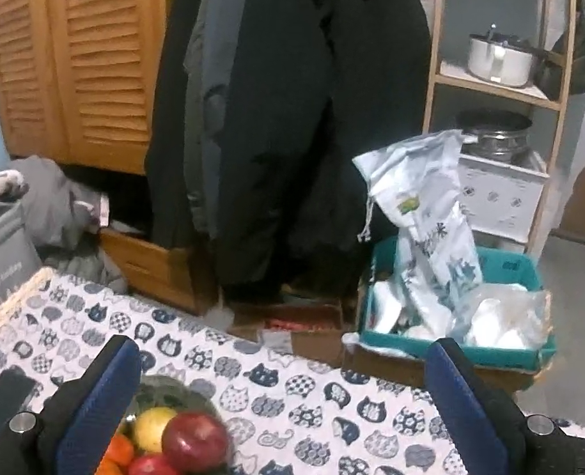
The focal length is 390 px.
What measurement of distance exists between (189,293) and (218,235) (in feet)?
1.233

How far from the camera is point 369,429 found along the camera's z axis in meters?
0.438

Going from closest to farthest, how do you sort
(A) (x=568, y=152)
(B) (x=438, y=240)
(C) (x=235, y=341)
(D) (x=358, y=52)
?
1. (C) (x=235, y=341)
2. (D) (x=358, y=52)
3. (B) (x=438, y=240)
4. (A) (x=568, y=152)

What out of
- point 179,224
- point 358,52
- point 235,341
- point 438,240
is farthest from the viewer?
point 179,224

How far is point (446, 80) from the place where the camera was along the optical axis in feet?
2.310

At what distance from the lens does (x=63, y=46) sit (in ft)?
2.519

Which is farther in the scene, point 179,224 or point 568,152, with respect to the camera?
point 568,152

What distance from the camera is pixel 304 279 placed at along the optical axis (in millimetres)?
1044

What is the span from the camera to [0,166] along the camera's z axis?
1.069m

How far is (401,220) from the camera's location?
602 mm

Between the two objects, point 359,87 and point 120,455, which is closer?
point 120,455

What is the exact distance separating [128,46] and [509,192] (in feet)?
2.797

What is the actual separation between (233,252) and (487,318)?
0.469 meters

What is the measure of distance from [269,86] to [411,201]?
28.8 centimetres

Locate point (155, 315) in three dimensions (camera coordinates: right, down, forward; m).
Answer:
(-0.214, 0.122, 0.582)

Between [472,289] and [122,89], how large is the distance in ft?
2.690

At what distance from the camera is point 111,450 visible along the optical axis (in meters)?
0.347

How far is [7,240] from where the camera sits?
61.9cm

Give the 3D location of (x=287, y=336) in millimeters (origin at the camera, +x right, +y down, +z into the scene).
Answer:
(-11, 219, 856)

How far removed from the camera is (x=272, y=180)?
65.8 centimetres

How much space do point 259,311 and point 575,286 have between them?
1195 mm

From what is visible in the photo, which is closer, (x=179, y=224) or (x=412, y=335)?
(x=412, y=335)

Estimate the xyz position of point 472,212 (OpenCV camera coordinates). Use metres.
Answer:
(0.383, -0.053, 0.778)
